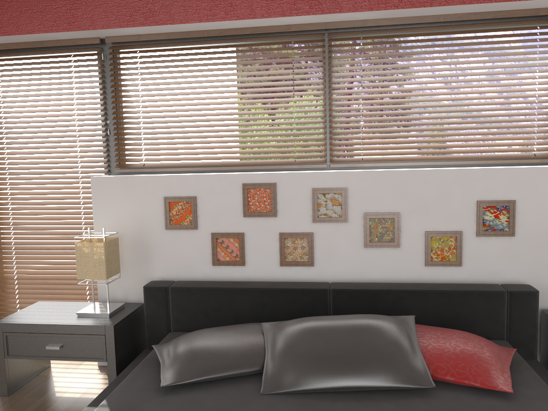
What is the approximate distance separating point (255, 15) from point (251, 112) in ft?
1.90

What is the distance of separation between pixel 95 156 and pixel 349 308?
76.3 inches

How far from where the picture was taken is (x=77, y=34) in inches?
119

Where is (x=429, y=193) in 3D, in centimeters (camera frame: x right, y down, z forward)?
(87, -6, 265)

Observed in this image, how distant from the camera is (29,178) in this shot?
3278 millimetres

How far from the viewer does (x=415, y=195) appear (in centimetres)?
267

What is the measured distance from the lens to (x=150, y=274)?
115 inches

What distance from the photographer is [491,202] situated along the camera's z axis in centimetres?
260

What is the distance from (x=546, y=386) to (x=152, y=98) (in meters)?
2.71

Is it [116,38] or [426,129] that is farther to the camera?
[116,38]

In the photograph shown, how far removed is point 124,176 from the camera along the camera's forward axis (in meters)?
2.89

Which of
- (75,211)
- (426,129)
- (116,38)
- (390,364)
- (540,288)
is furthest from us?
(75,211)

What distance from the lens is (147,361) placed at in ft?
7.62

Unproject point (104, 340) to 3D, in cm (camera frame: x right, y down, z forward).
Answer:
(-91, 72, 253)

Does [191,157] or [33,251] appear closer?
[191,157]

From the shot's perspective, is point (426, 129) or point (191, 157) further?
point (191, 157)

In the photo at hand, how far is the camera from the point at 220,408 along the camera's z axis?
1867 millimetres

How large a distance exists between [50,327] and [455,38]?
9.27ft

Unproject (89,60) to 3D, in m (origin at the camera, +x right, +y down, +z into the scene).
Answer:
(-1.22, -0.96, 3.14)

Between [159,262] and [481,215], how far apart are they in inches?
74.7

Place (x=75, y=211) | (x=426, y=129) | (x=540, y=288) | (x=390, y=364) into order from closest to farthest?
(x=390, y=364) < (x=540, y=288) < (x=426, y=129) < (x=75, y=211)

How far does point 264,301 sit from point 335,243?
20.7 inches

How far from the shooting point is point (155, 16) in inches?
113
